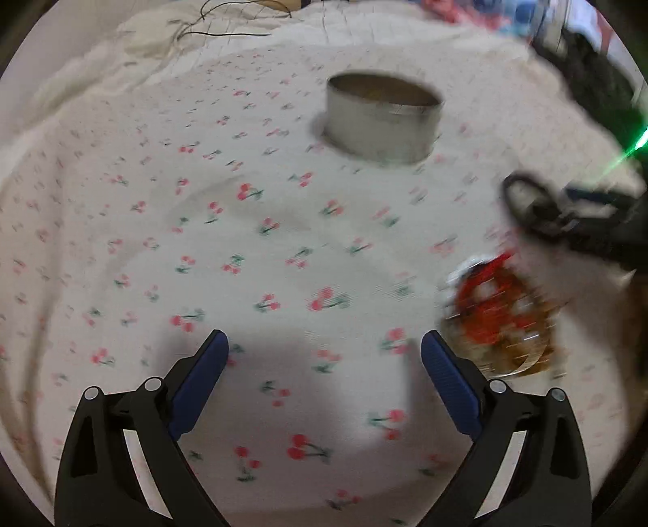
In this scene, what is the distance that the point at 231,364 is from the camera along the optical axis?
107mm

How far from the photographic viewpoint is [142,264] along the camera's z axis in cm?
13.8

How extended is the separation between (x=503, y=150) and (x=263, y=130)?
0.22m

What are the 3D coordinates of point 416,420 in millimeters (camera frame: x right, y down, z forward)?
(42, 69, 89)

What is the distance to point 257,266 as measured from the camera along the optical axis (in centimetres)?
13.4

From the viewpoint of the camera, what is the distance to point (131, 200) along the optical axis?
0.16 m

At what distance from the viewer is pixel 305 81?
24.3 centimetres

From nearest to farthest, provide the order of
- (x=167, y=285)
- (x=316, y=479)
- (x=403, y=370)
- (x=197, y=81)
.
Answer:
1. (x=316, y=479)
2. (x=403, y=370)
3. (x=167, y=285)
4. (x=197, y=81)

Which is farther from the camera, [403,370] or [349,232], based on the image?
[349,232]

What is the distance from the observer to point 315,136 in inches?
7.26

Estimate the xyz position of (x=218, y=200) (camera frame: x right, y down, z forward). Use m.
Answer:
(-0.069, -0.043, 0.153)

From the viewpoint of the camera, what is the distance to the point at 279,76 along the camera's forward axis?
247 millimetres

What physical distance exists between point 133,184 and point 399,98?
0.26m

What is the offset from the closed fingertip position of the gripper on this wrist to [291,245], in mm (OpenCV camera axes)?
(-17, -46, 8)

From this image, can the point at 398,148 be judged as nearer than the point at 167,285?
No

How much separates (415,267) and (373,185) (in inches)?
2.37

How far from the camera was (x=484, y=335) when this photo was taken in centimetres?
9.8

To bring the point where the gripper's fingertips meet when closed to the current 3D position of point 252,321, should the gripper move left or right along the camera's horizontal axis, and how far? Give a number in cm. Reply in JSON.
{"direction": "left", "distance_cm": 3.4}

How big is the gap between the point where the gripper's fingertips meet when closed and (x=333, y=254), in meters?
0.04

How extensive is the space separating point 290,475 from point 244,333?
72mm

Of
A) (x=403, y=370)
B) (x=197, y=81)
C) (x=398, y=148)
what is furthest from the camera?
(x=197, y=81)

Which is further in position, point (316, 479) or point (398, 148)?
point (398, 148)

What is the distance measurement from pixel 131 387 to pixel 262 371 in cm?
8.2

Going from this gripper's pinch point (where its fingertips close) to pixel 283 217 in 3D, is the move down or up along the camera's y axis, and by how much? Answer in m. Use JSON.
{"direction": "up", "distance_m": 0.062}

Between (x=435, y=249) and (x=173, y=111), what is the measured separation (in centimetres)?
30.0

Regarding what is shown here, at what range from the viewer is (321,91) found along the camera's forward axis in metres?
0.23

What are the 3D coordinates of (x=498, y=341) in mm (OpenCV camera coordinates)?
(86, 37, 95)
